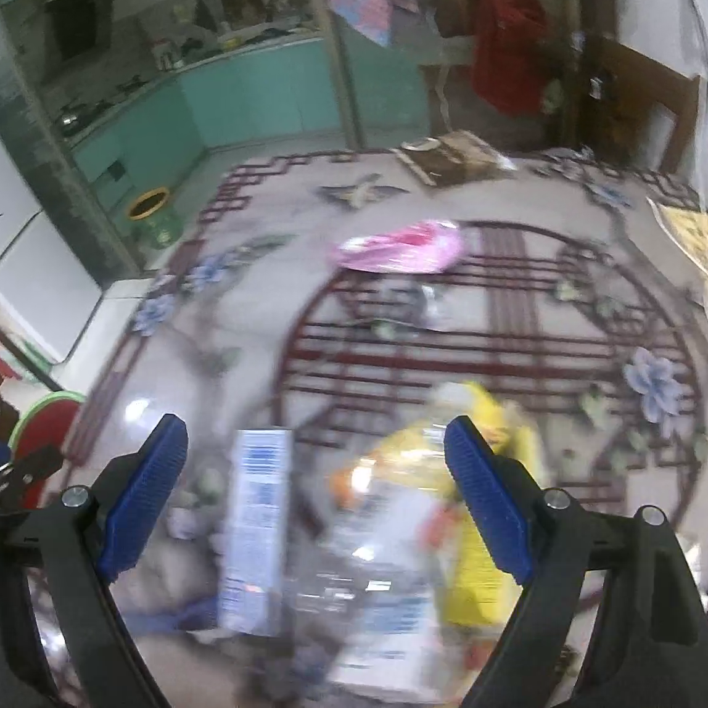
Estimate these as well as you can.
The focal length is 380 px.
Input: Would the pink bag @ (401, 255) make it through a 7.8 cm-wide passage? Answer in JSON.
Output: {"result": true}
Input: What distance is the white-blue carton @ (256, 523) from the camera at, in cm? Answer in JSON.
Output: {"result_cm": 22.2}
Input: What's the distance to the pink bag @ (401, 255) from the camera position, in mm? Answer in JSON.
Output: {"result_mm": 398}
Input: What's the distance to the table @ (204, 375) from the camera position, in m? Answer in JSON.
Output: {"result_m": 0.377}
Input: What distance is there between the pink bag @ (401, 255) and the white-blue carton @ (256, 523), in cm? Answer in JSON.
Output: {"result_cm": 30.0}
